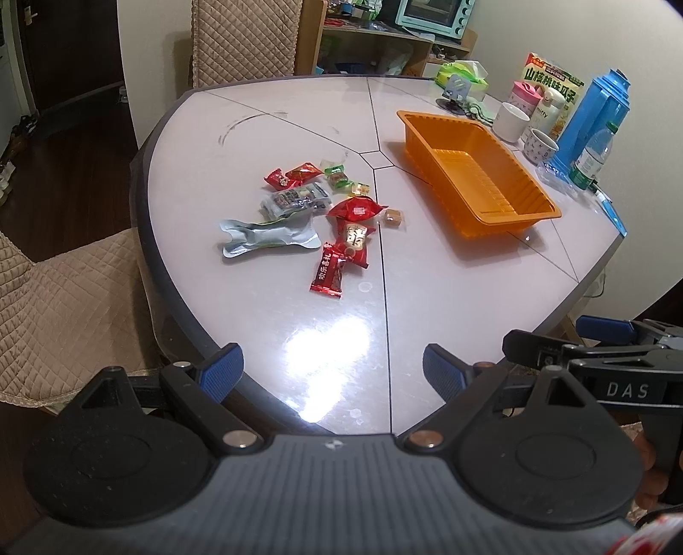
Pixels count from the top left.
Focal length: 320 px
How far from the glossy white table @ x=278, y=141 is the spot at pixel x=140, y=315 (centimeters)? 47.6
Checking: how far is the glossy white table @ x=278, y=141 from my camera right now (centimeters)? 49.9
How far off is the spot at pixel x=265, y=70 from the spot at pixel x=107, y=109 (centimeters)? 165.7
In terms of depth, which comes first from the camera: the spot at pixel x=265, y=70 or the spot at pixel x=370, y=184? spot at pixel x=370, y=184
